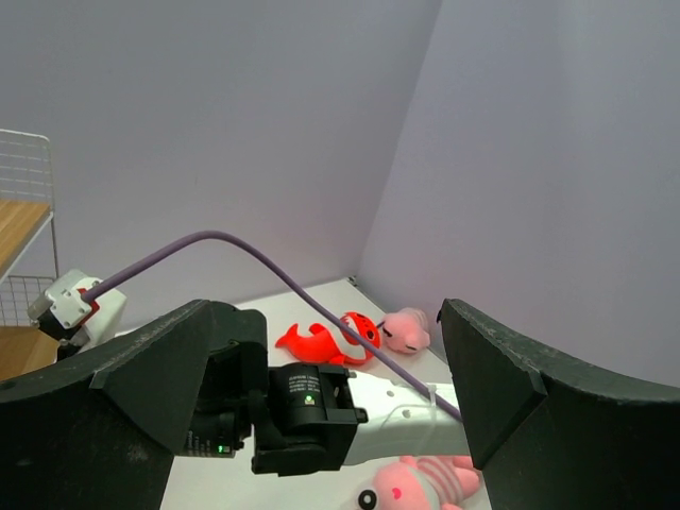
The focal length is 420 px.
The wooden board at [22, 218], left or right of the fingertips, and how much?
left 11.3 inches
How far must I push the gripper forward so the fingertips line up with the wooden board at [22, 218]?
7.4 inches
